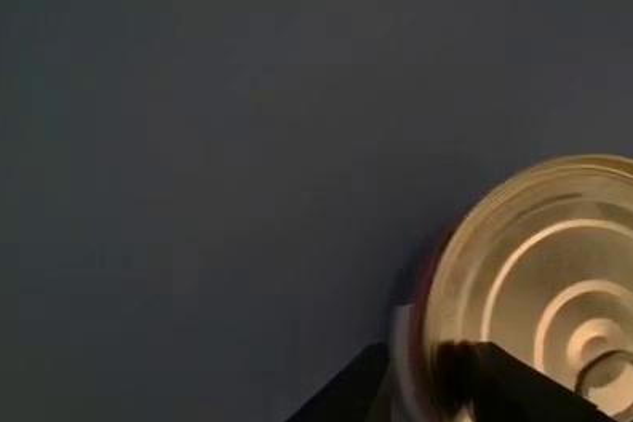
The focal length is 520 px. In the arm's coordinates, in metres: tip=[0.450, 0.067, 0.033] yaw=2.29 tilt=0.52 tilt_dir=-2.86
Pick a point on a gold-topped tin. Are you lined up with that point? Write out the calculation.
Gold-topped tin: at (593, 314)
Where the gripper would land: (432, 367)
Offset right in the image: about 0.038 m
Offset up in the image: about 0.012 m
Image right, in the arm's axes = (cos(yaw), sin(yaw)) = (cos(2.29), sin(2.29)) = (-0.659, 0.752)
Image up, in the arm's axes = (-sin(yaw), cos(yaw)) = (-0.752, -0.659)
Move = offset right * image right + offset up * image up = 0.038 * (-0.659, 0.752) + 0.012 * (-0.752, -0.659) = (-0.034, 0.021) m
Goal = tip + move = (0.450, 0.067) + (-0.034, 0.021) = (0.416, 0.088) m
Length of the move = sqrt((-0.034)^2 + 0.021^2) = 0.040 m
Lined up (within 0.02 m)? 0.040 >= 0.02, so no
